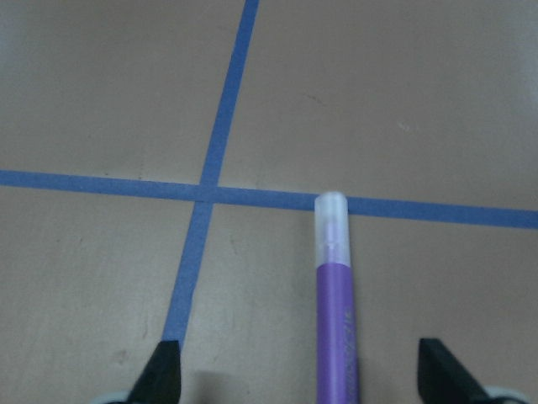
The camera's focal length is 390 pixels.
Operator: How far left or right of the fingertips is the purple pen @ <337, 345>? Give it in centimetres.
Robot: 1.3 right
